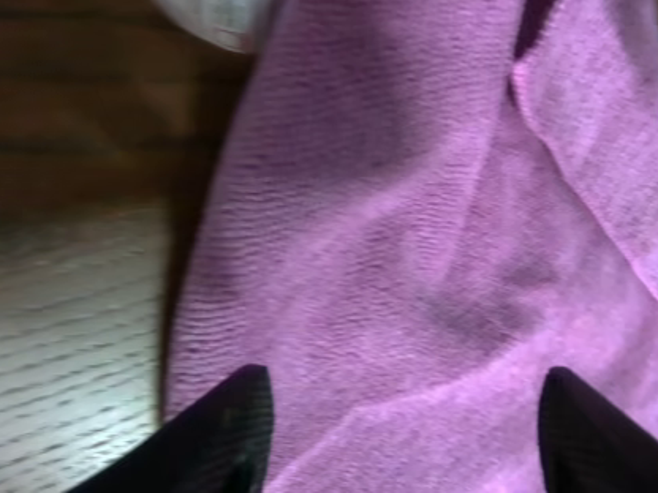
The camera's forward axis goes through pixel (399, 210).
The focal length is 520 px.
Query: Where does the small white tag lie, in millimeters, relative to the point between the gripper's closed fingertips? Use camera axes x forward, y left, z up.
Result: (25, 40, 79)
